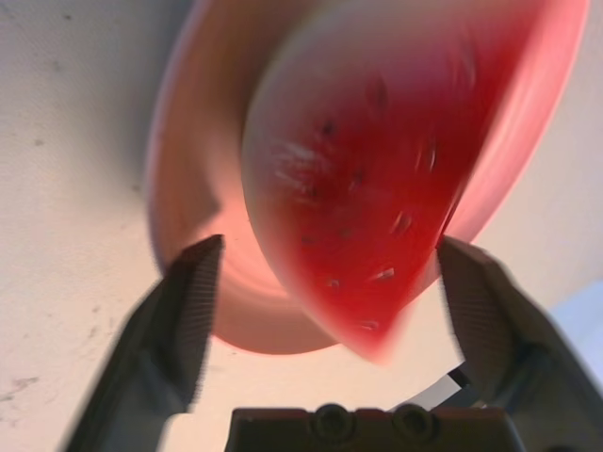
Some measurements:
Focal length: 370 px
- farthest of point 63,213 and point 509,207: point 509,207
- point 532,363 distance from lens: 0.075 meters
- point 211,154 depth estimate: 0.116 meters
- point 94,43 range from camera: 0.093 meters
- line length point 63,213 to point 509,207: 0.252 meters
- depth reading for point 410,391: 0.360 meters
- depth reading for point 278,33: 0.105 meters
